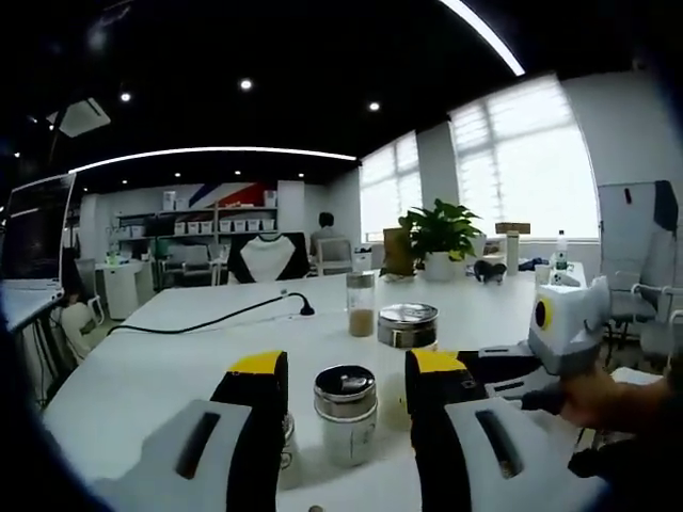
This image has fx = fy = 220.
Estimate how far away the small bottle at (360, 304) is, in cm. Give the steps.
Real size ≈ 5.1 cm
Endpoints: (347, 304), (374, 304)
Apparent size = 374 - 347 = 27 px
Depth = focal length × real size / apparent size = 220 × 5.1 / 27 = 41.6 cm
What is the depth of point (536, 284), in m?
0.595
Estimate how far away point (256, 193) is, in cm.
491.9
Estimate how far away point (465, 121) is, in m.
2.203
